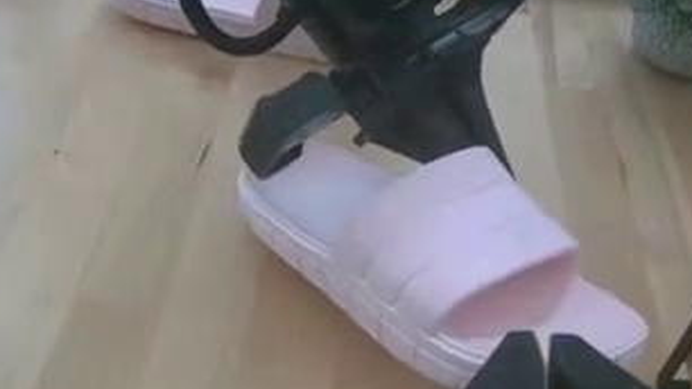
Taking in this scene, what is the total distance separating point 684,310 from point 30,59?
0.473 m

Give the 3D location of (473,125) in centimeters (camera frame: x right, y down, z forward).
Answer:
(6.5, -3.5, 37.3)

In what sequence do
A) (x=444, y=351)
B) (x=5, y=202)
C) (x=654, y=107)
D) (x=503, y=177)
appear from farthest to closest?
(x=654, y=107) > (x=5, y=202) > (x=503, y=177) > (x=444, y=351)

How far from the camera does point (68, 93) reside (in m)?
0.541

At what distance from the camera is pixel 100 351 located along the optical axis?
1.288 feet

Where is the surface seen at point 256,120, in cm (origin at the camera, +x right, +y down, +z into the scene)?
(-3.7, -3.1, 33.6)

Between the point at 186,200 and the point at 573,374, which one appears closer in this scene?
the point at 573,374

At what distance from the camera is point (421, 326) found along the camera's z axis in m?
0.312

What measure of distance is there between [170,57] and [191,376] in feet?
0.901

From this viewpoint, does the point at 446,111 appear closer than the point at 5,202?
Yes

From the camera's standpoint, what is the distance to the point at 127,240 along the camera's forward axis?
17.63 inches

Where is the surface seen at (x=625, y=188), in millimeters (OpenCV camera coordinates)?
(196, -5, 497)

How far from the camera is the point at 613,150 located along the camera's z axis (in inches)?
20.77

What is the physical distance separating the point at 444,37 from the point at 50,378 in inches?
10.03

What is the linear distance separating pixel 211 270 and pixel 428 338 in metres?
0.164

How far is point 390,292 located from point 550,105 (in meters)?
0.297

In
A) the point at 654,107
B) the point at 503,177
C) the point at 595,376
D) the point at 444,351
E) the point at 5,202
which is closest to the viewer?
the point at 595,376

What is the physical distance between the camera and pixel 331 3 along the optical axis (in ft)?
1.188

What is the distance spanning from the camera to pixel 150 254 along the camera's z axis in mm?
440

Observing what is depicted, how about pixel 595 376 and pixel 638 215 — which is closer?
pixel 595 376

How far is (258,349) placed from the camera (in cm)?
39.6

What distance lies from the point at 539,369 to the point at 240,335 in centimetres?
32.4

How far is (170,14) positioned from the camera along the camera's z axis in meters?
0.584
